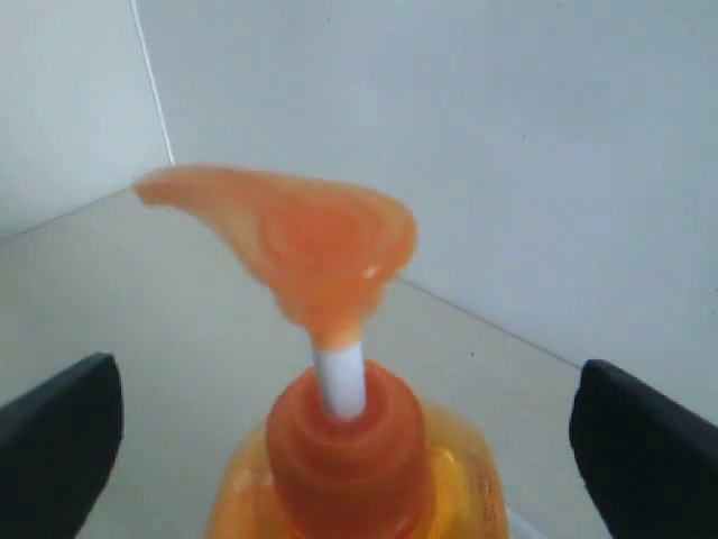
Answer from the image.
The z-distance from the camera to the point at (613, 119) is 34.2 cm.
As the crow flies, the point at (530, 128) to the point at (484, 40) is 6.7 cm.
Of the point at (499, 94) and the point at (560, 312), the one nearer the lens is the point at (499, 94).
The point at (530, 128) sits 38.2 cm from the camera.
